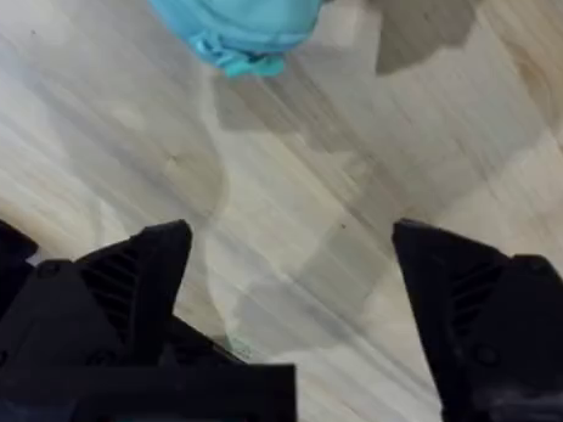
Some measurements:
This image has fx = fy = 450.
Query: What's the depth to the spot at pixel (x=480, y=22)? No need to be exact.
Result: 9 in
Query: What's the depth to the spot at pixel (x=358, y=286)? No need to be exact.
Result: 15 in
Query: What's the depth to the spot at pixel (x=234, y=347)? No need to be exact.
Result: 20 in
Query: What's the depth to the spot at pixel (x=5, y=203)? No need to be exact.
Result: 15 in
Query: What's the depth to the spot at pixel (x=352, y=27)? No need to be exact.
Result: 9 in
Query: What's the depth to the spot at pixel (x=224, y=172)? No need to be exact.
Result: 13 in
